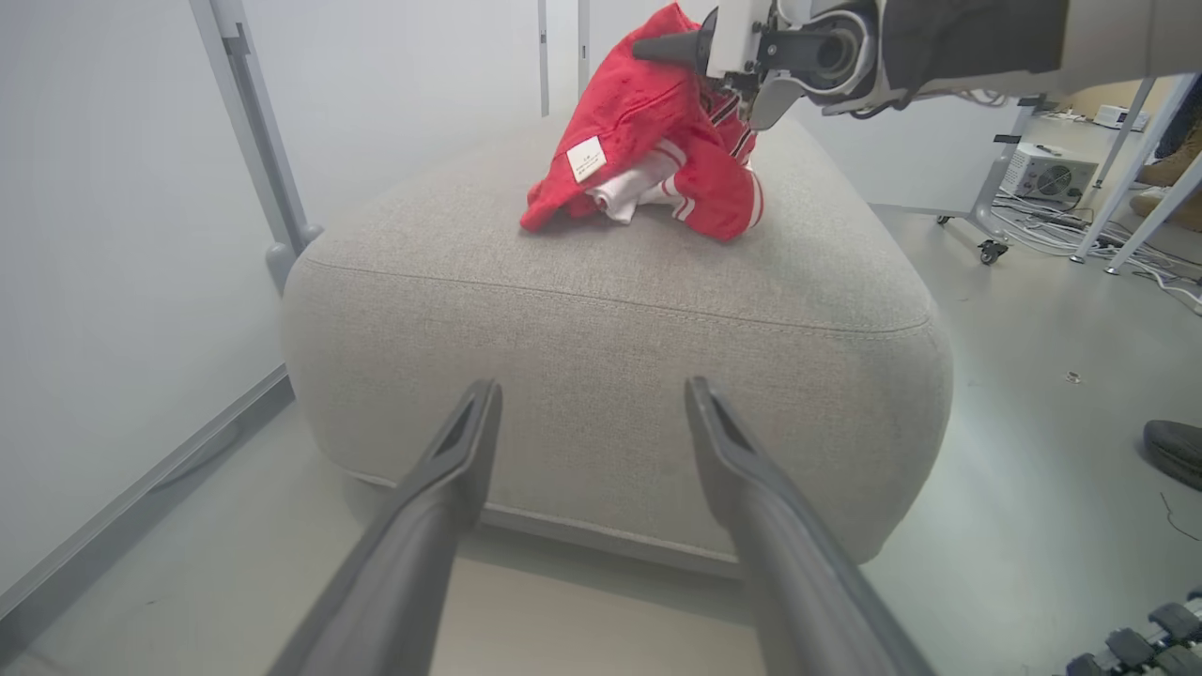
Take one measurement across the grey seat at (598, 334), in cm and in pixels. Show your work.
Actual span ~ 51.9 cm
Endpoints: (283, 314), (952, 358)
Span in the image = sqrt((952 - 283)**2 + (358 - 314)**2) = 670 px
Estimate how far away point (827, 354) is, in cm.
29.3
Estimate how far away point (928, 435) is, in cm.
31.0
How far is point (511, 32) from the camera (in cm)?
114.9
